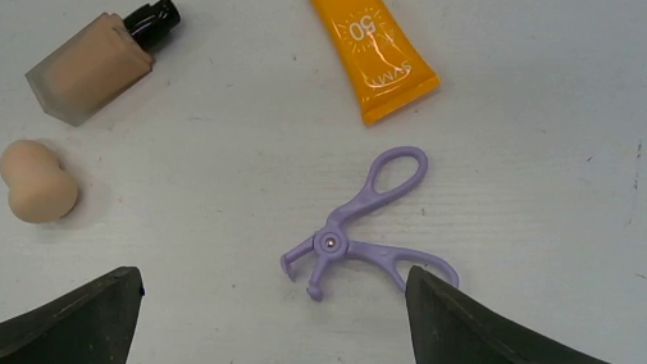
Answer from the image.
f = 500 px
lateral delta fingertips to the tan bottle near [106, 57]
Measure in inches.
left by 4.1
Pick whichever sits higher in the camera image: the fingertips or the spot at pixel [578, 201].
the spot at pixel [578, 201]
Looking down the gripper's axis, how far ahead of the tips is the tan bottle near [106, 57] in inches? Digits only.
7.1
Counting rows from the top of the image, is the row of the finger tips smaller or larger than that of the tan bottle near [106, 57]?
larger
